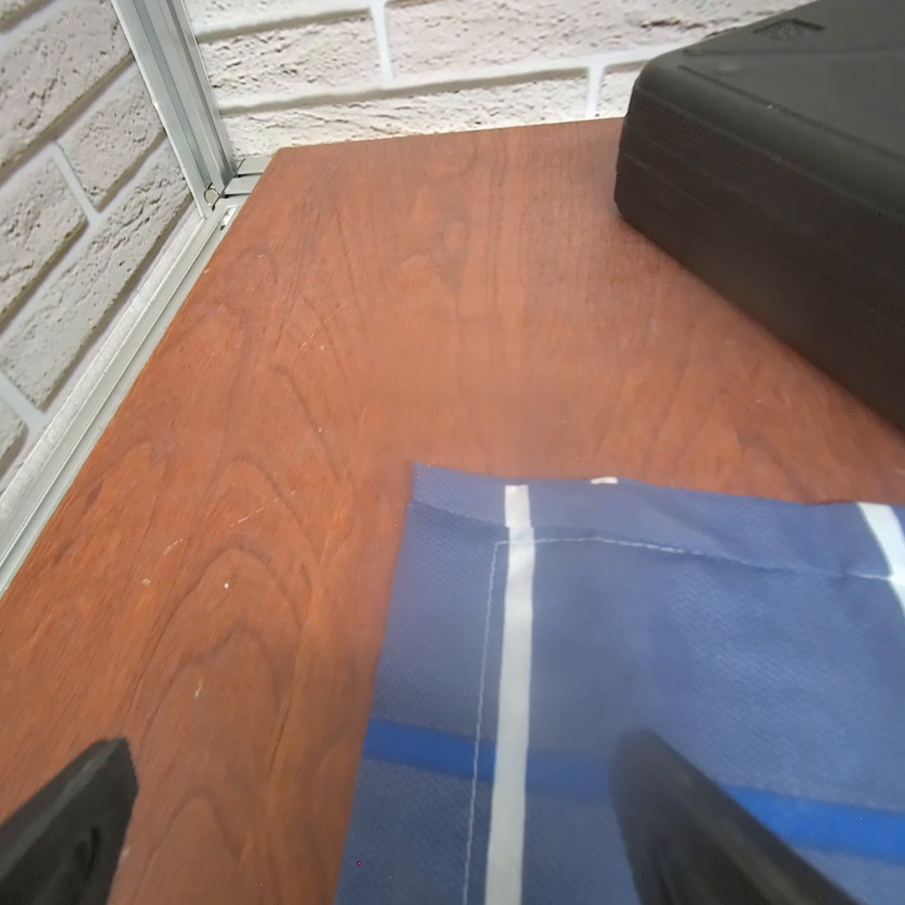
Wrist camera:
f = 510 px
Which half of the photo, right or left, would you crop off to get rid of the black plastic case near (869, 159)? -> right
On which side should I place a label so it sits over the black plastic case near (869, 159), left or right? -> right
